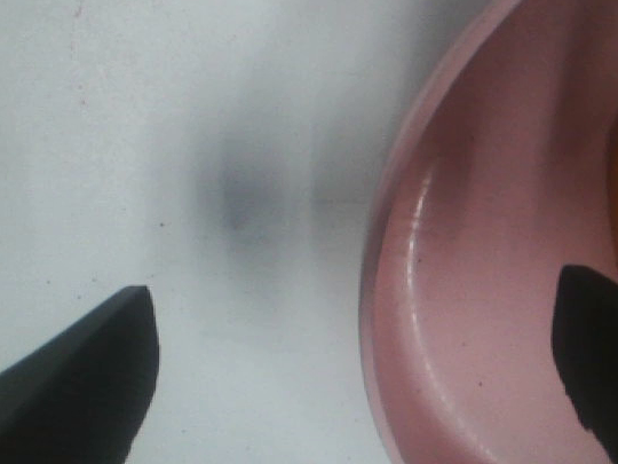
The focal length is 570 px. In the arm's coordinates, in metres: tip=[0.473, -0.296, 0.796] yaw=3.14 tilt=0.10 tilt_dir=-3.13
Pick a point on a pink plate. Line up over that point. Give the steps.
Pink plate: at (491, 199)
Going straight down, the gripper lands at: (329, 234)
Error right in the image ≈ 0.045 m
Error up in the image ≈ 0.009 m
Image right, in the arm's axes = (cos(yaw), sin(yaw)) = (cos(3.14), sin(3.14)) = (-1.000, 0.002)
Image up, in the arm's axes = (-sin(yaw), cos(yaw)) = (-0.002, -1.000)
Move = error right × image right + error up × image up = 0.045 × (-1.000, 0.002) + 0.009 × (-0.002, -1.000) = (-0.045, -0.009) m
New position = tip + move = (0.473, -0.296) + (-0.045, -0.009) = (0.428, -0.305) m
Distance to move = √((-0.045)² + (-0.009)²) = 0.046 m
Lined up before the move (within 0.02 m)? 0.046 ≥ 0.02, so no
